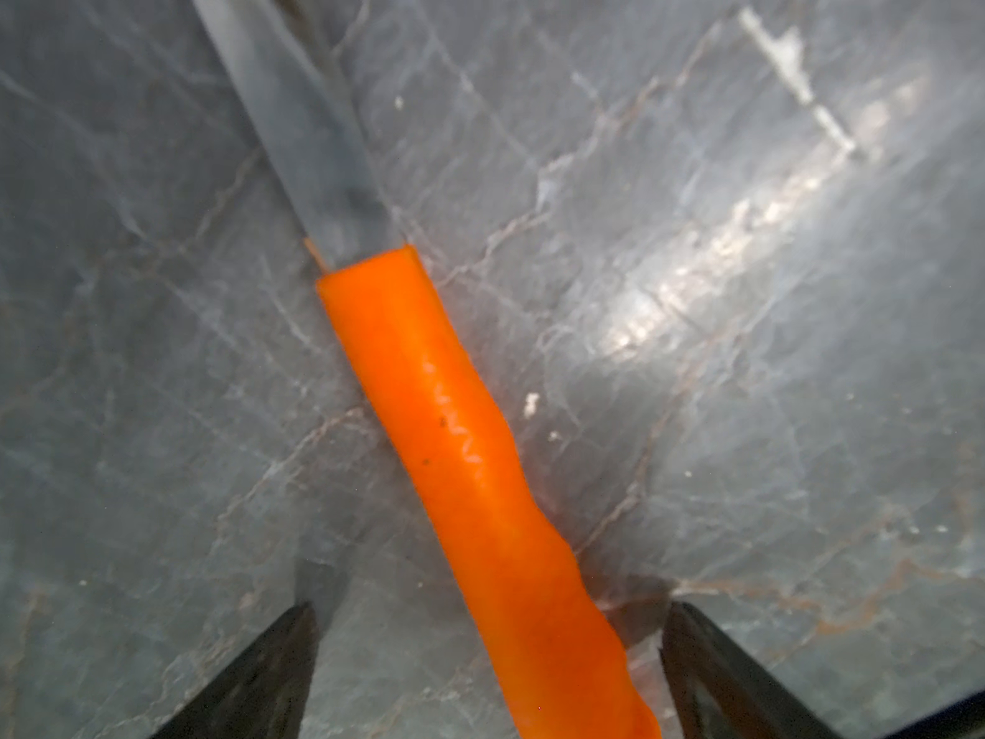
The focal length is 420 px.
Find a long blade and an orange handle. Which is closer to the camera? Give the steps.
Long blade: at (275, 55), depth ≈ 5.5 cm
Orange handle: at (552, 644), depth ≈ 7.6 cm
Depths: 5.5 < 7.6
Closer to the camera: long blade
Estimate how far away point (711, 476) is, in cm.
8.4
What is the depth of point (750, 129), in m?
0.06
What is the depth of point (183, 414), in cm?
7.5
